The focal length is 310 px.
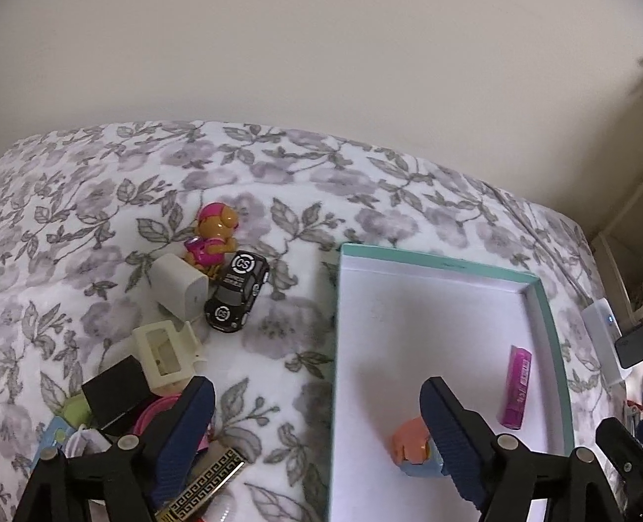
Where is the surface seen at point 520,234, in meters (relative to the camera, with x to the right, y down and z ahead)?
(0.278, -0.046, 0.362)

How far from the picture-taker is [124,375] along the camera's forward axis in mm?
171

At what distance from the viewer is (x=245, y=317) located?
0.233 meters

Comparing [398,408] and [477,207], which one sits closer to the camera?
[398,408]

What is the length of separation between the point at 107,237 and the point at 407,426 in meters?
0.337

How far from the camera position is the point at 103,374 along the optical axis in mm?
166

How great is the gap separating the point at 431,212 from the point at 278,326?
229 mm

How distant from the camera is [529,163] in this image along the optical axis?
0.394 m

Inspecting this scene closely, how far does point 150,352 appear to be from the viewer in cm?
18.2

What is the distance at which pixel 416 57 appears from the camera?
0.325 metres

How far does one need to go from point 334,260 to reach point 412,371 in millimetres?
124

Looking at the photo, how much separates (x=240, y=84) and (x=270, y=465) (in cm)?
46.5

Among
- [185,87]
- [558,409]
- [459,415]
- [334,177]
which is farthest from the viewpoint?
[185,87]

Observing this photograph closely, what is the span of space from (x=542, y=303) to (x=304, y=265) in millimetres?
257

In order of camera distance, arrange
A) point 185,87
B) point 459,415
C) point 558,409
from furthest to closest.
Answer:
point 185,87 > point 558,409 > point 459,415

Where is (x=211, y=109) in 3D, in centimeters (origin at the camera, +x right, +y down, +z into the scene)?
(-16.8, -24.3, 41.7)

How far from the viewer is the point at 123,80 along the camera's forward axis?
0.375 metres

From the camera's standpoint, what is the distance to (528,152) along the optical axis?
38.2 centimetres

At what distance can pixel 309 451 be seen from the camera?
183 mm

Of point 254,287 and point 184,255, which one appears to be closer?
point 254,287

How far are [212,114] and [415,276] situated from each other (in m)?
0.386

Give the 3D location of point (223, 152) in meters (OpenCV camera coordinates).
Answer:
(-0.127, -0.146, 0.372)

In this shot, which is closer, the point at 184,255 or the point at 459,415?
the point at 459,415
